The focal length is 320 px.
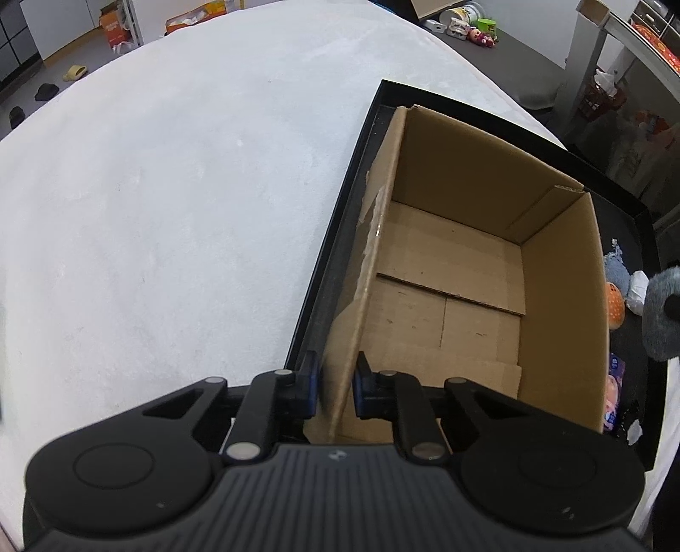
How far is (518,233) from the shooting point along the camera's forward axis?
0.23m

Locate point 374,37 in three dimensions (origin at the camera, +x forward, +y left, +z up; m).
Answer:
(0.375, -0.059, 0.379)

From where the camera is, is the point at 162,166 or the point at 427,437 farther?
the point at 162,166

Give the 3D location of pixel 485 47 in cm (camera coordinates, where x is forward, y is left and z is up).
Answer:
(49.3, -32.9, 52.2)

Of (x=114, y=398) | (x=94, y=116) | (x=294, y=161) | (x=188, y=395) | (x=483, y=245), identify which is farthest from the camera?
(x=94, y=116)

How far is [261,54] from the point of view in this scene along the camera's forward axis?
34.1 centimetres

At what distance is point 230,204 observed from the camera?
9.65 inches

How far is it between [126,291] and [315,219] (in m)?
0.16

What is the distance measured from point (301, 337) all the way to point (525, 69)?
72.0 centimetres

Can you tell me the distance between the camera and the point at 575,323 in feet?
0.51

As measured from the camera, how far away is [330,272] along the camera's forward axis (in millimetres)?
225

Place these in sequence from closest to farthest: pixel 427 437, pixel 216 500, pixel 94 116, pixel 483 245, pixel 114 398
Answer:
pixel 216 500
pixel 427 437
pixel 114 398
pixel 483 245
pixel 94 116

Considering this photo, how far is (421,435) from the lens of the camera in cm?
6.5

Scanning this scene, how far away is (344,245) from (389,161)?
99 millimetres

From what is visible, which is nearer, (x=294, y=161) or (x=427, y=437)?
(x=427, y=437)

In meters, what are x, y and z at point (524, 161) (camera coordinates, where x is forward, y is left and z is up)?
(0.168, -0.123, 0.080)

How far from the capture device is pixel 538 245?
215 mm

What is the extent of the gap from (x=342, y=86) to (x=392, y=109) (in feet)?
0.22

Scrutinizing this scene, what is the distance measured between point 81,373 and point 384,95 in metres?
0.39

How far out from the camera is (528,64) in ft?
1.61

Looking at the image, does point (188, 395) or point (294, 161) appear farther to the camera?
point (294, 161)

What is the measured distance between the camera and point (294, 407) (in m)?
0.10

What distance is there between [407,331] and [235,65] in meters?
0.39
